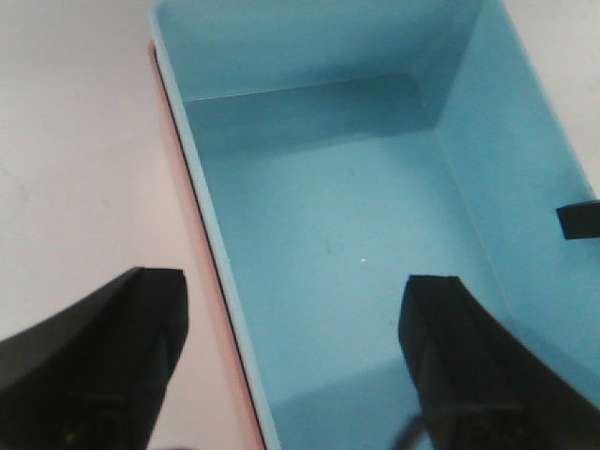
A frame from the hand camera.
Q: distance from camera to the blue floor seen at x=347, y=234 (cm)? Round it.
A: The camera is 34 cm from the blue floor seen at x=347, y=234.
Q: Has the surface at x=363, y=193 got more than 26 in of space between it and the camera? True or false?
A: False.
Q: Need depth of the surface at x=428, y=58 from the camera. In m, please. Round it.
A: The depth is 0.38 m.
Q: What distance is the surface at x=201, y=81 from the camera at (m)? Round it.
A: Around 0.32 m.
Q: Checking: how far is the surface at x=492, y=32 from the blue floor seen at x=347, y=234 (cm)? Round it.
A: I'd say 17 cm.
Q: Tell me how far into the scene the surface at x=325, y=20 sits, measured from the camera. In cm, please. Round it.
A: Roughly 30 cm.
